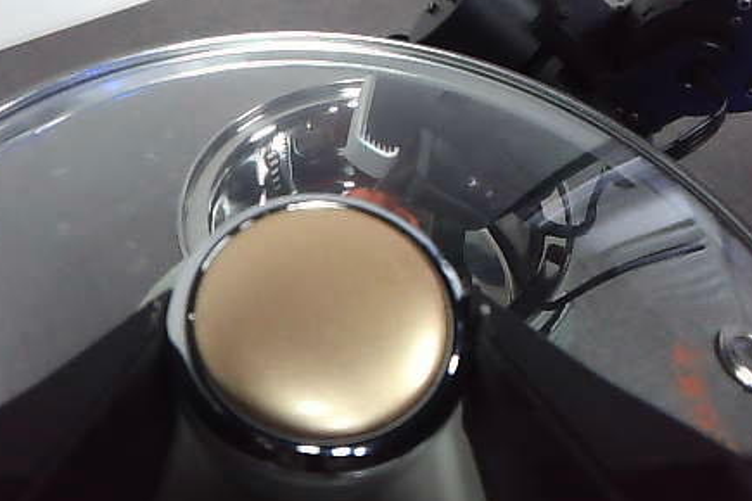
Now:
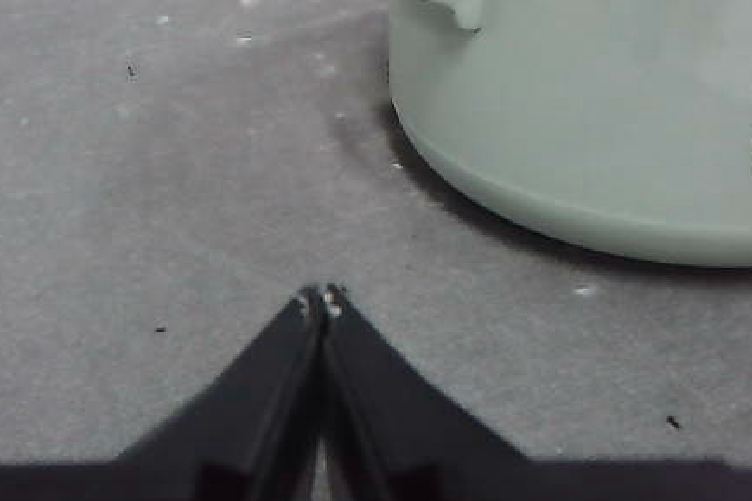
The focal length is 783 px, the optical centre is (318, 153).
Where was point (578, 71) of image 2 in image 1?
hidden
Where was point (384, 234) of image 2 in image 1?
hidden
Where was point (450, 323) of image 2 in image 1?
out of view
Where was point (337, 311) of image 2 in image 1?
on the gripper
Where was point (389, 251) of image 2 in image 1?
hidden
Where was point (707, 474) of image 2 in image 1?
on the gripper
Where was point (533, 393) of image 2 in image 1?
out of view
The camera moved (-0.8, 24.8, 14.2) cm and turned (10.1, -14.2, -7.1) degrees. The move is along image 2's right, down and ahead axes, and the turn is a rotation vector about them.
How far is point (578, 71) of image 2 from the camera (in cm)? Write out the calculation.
In image 1: hidden, so can't triangulate
Depth by eye ~ 26.0 cm
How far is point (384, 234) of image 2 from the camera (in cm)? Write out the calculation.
In image 1: hidden, so can't triangulate
Depth by eye ~ 34.8 cm
